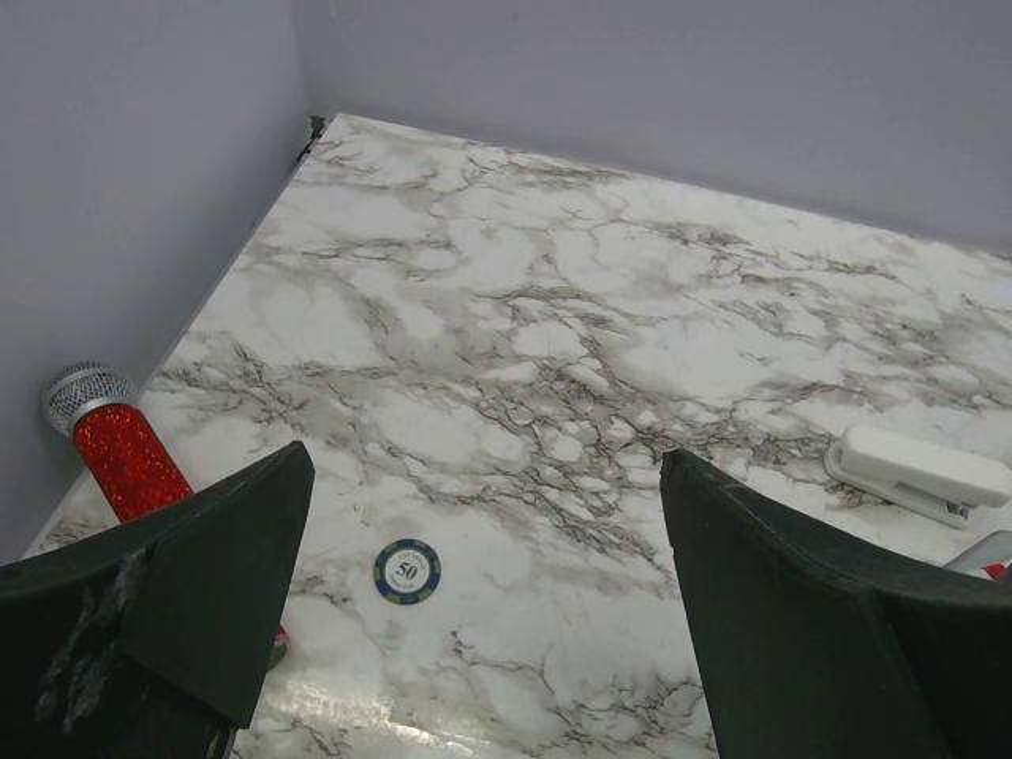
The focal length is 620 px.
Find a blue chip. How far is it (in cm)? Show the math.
Pixel: (405, 570)
Edges: (373, 572), (440, 572)
Size in pixels = 440 − 373 = 67 px
Actual size ≈ 3.9 cm
Depth = focal length × actual size / size in pixels = 620 × 3.9 / 67 = 36.1 cm
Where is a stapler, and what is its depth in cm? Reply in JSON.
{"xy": [925, 478], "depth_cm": 40.4}
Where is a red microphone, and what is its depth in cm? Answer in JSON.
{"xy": [89, 404], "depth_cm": 36.8}
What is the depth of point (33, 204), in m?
0.35
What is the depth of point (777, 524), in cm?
9.6
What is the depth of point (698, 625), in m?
0.12
